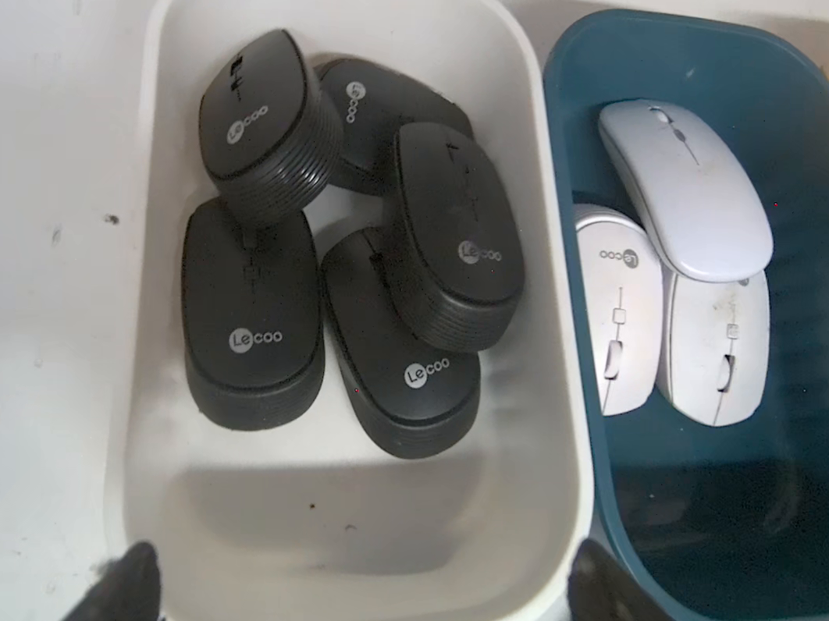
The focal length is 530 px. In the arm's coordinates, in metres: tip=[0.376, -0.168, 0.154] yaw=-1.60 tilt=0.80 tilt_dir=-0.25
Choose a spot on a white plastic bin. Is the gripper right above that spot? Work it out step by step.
White plastic bin: pixel (345, 538)
Going straight down, the gripper lands at: (290, 496)
Error right in the picture ≈ 0.024 m
Error up in the picture ≈ -0.016 m
Picture right, in the arm's axes = (cos(yaw), sin(yaw)) = (cos(-1.60), sin(-1.60)) = (-0.029, -1.000)
Picture up, in the arm's axes = (-sin(yaw), cos(yaw)) = (1.000, -0.029)
Move = error right · picture right + error up · picture up = 0.024 · (-0.029, -1.000) + (-0.016) · (1.000, -0.029) = (-0.017, -0.024) m
Goal = tip + move = (0.376, -0.168) + (-0.017, -0.024) = (0.359, -0.192) m
Distance to move = √((-0.017)² + (-0.024)²) = 0.029 m
Lined up (within 0.02 m)? 0.029 ≥ 0.02, so no
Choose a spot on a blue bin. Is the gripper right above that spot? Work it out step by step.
Blue bin: pixel (792, 522)
Going straight down, the gripper lands at: (290, 496)
Error right in the picture ≈ 0.243 m
Error up in the picture ≈ -0.014 m
Picture right, in the arm's axes = (cos(yaw), sin(yaw)) = (cos(-1.60), sin(-1.60)) = (-0.029, -1.000)
Picture up, in the arm's axes = (-sin(yaw), cos(yaw)) = (1.000, -0.029)
Move = error right · picture right + error up · picture up = 0.243 · (-0.029, -1.000) + (-0.014) · (1.000, -0.029) = (-0.021, -0.243) m
Goal = tip + move = (0.376, -0.168) + (-0.021, -0.243) = (0.355, -0.411) m
Distance to move = √((-0.021)² + (-0.243)²) = 0.244 m
Lined up (within 0.02 m)? 0.244 ≥ 0.02, so no
